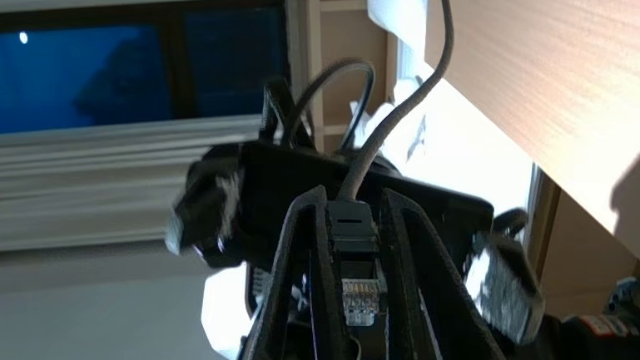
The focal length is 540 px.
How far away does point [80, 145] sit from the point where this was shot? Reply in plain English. Point [80, 145] sits 240.4 cm from the camera.
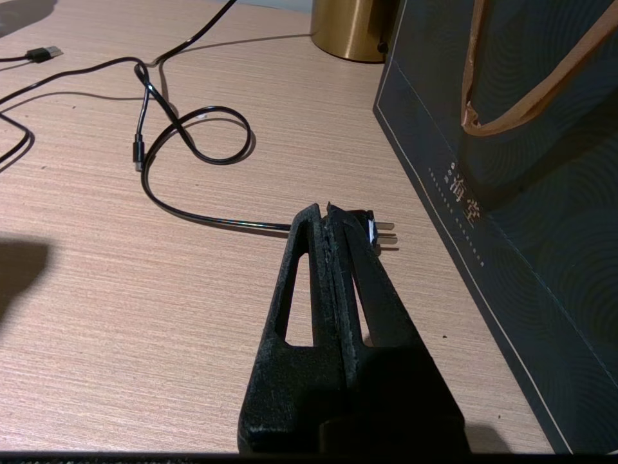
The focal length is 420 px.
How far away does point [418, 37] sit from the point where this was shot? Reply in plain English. Point [418, 37] sits 31.3 cm from the camera.
